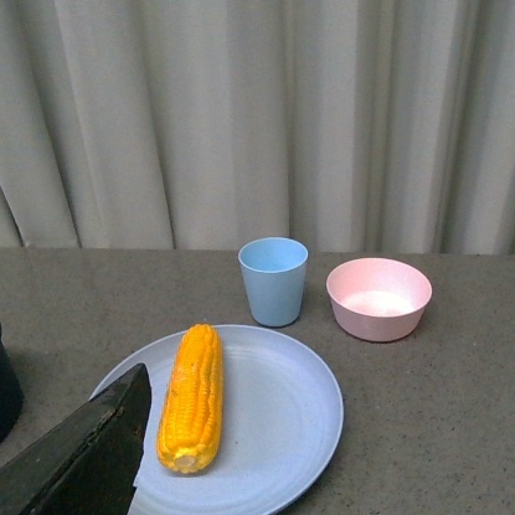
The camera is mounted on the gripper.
Q: If y increases upward from the bottom of the image, is the y of the corn minus the y of the blue cup negative or positive?
Options: positive | negative
A: negative
Q: Would nudging the corn rightward in the camera's view give it more room from the blue cup?
Options: no | yes
A: no
Q: The arm sets a ruler down so it separates the corn from the blue cup. Which side of the ruler is the corn on in the image, right or left?
Options: right | left
A: left
